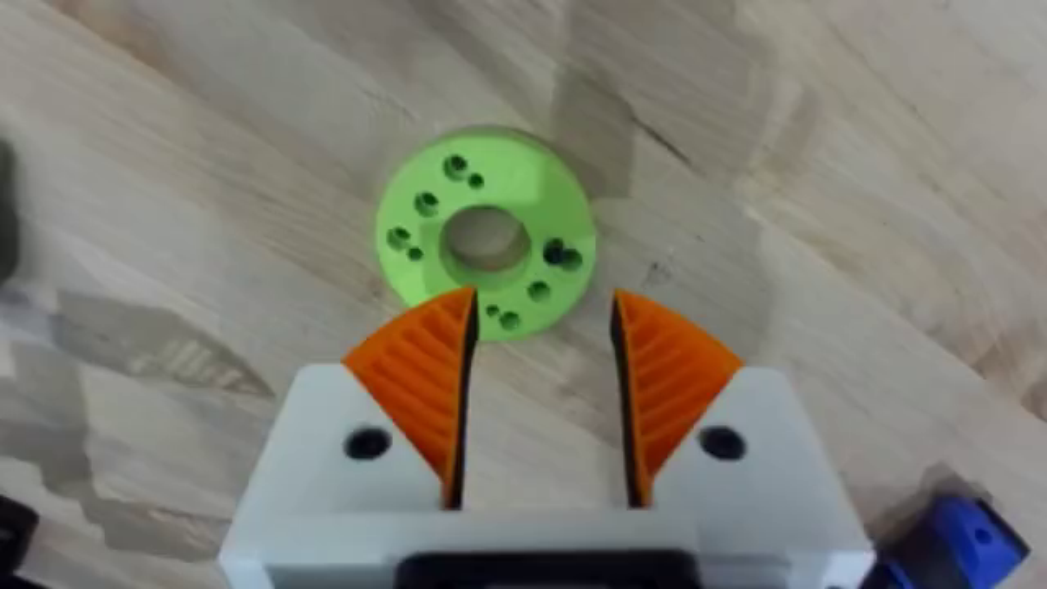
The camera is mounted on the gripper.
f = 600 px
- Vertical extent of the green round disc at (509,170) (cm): 2
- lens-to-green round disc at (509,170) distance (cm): 22
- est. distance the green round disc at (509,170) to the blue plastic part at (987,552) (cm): 29
